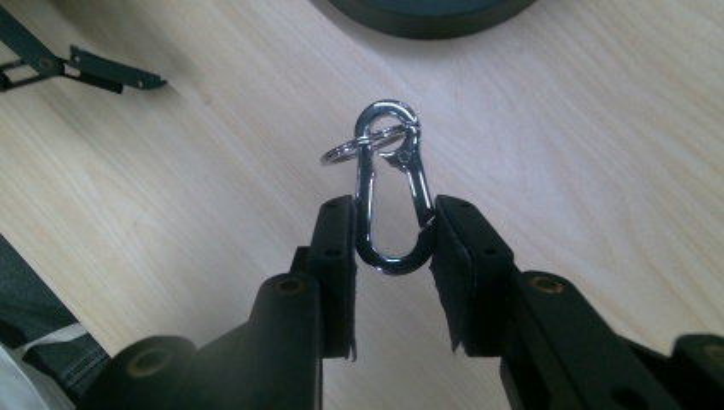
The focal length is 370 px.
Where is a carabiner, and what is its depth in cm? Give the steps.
Location: (403, 158)
Edges: (395, 101), (395, 274)
Size in pixels = 274 - 101 = 173 px
Physical size ≈ 5.5 cm
Distance from the camera = focal length · physical size / size in pixels = 370 · 5.5 / 173 = 11.8 cm
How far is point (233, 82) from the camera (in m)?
0.198
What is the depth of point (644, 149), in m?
0.173
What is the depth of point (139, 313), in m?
0.215
